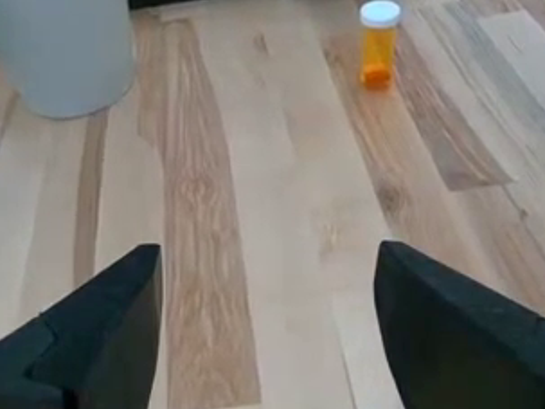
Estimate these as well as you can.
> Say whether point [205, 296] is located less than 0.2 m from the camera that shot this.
no
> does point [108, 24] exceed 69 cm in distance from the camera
no
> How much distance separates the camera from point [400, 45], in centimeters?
about 48.4 cm
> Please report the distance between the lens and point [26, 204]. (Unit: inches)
about 15.2 in
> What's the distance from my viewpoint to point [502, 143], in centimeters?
about 39.8 cm
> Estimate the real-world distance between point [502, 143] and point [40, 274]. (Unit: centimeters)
about 31.1 cm
